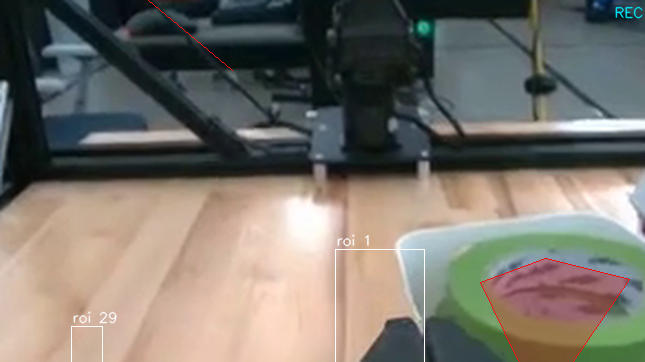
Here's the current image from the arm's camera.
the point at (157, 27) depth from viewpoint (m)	1.3
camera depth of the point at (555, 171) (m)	0.7
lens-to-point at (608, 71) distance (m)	4.6
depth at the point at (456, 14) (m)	1.2
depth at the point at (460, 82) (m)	3.8
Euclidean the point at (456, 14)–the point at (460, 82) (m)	2.7
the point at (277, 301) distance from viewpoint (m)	0.5
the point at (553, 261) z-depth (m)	0.4
